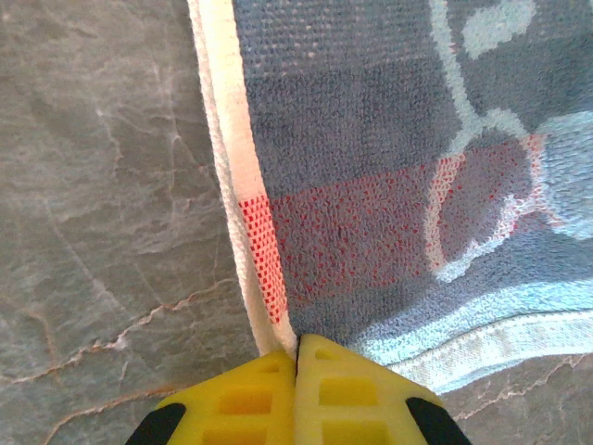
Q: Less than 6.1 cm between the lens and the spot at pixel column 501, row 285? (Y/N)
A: N
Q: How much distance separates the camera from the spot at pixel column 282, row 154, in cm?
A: 8.4 cm
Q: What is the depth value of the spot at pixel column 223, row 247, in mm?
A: 86 mm
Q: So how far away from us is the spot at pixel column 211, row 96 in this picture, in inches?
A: 3.1 in
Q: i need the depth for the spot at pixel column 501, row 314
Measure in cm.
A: 12.1 cm
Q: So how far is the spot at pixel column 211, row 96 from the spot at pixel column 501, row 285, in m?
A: 0.105 m
